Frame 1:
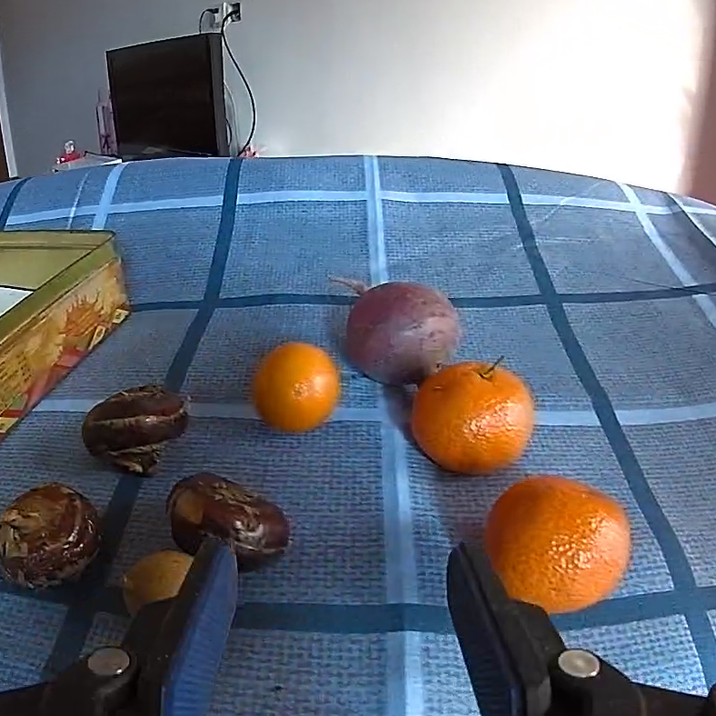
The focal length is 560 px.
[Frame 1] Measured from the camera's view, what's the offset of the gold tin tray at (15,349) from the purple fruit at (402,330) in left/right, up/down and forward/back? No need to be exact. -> left: 7 inches; down: 0 inches; back: 0 inches
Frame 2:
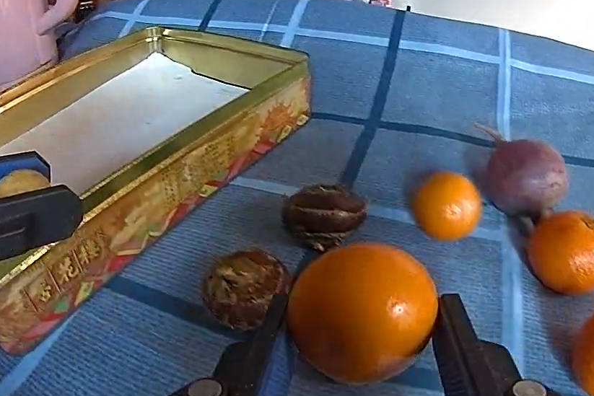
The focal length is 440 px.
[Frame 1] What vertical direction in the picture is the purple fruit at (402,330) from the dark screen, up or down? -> down
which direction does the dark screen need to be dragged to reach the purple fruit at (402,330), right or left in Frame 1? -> right
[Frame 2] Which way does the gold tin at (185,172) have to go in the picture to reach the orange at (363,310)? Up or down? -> down
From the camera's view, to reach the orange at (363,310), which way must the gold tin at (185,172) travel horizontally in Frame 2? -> right
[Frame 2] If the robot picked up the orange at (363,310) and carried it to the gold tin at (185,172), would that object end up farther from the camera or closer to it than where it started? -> farther
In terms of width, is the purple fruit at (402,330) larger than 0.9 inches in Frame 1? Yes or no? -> yes
